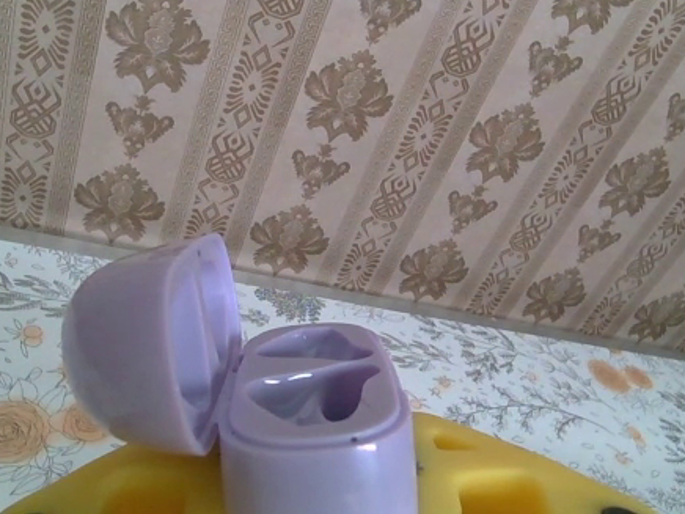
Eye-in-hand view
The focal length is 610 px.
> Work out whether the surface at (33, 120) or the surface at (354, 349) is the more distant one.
The surface at (33, 120)
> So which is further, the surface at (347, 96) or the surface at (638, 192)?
The surface at (638, 192)
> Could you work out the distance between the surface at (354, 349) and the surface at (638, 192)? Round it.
56 cm
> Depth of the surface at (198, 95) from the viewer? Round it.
43 cm
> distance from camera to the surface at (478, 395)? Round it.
49 cm
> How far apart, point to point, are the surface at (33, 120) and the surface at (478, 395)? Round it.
39 cm
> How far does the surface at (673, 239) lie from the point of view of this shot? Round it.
61 cm
